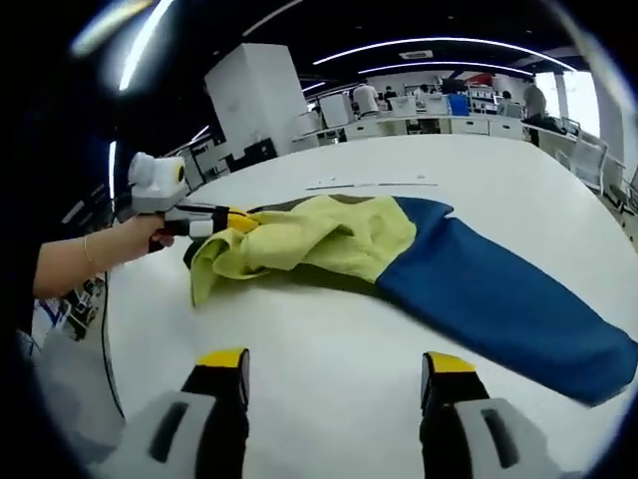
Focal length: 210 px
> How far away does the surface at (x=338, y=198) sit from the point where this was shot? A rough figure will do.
~34cm
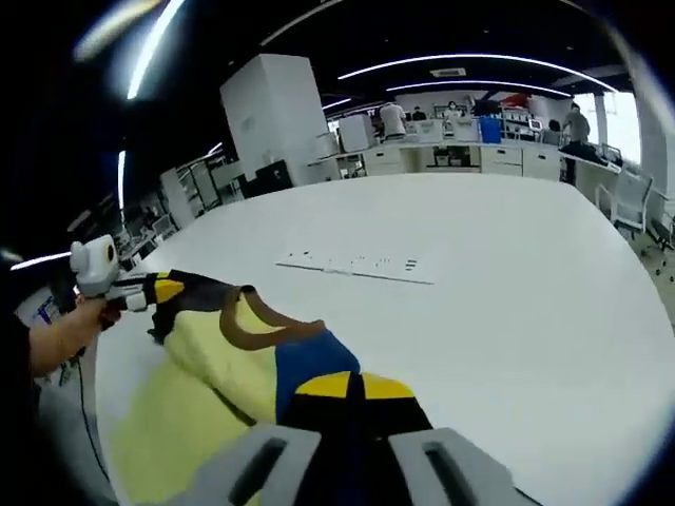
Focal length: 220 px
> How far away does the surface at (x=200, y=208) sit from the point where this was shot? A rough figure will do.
~492cm
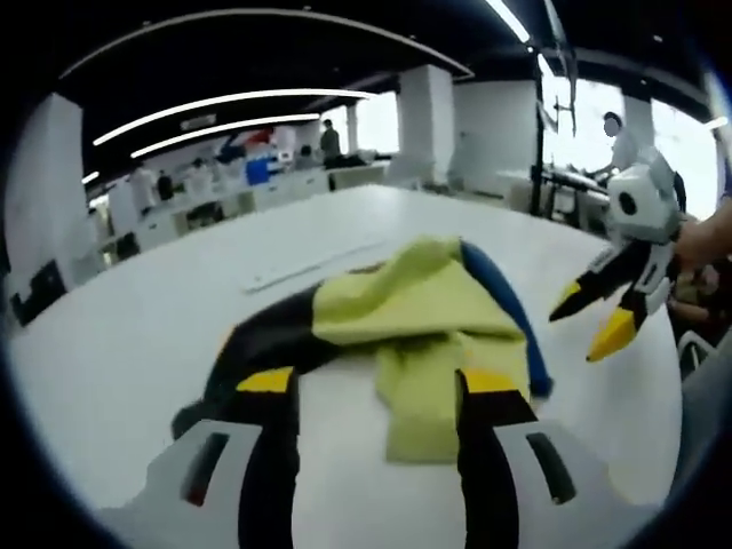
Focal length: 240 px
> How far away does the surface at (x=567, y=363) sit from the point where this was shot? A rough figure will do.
~17cm
